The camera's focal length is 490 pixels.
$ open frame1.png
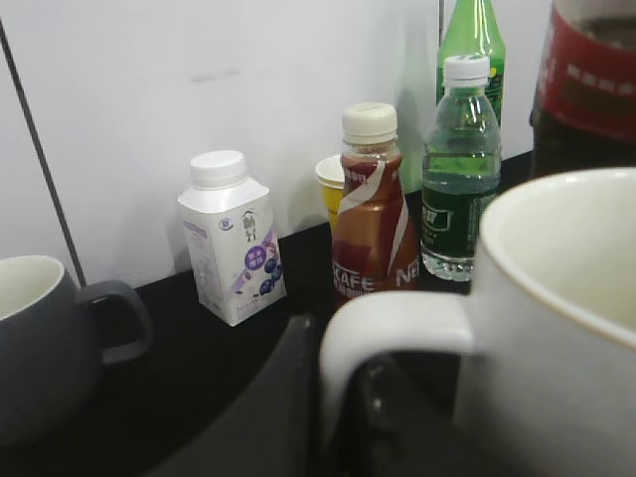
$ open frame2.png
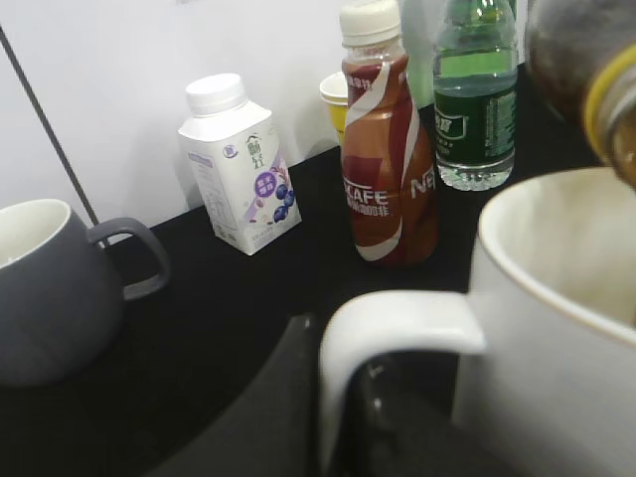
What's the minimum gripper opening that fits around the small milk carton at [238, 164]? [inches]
2.6
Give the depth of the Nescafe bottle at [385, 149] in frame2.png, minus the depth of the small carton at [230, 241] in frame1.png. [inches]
-2.4
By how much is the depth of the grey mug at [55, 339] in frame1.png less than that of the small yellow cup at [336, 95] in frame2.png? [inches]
4.6
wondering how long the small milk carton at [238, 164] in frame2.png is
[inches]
4.9
